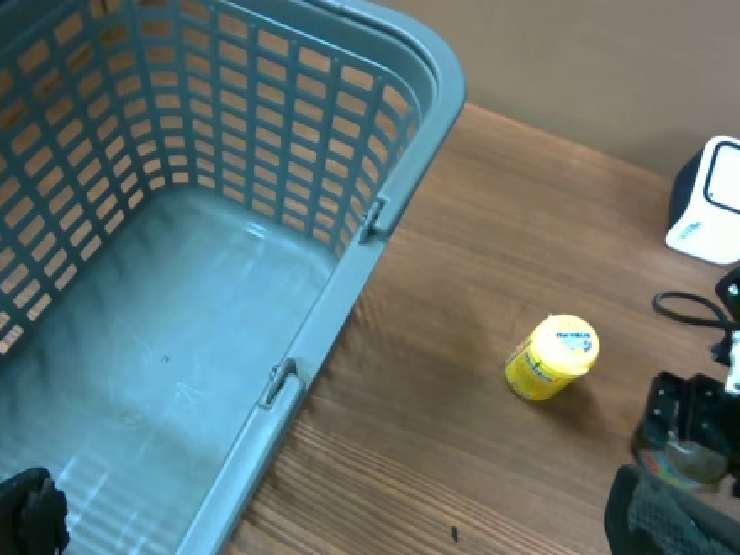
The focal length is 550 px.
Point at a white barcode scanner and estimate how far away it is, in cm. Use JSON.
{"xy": [725, 187], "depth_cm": 62.0}
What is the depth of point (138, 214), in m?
0.55
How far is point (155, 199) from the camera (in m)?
0.56
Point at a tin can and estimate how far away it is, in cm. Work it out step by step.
Position in the image: (554, 359)
Edges: (530, 336), (572, 379)
Apparent size = sqrt((572 - 530)^2 + (379 - 336)^2) = 60 px
Real size ≈ 5.1 cm
Distance = focal length * real size / apparent size = 550 * 5.1 / 60 = 46.8 cm
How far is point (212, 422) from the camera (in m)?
0.47
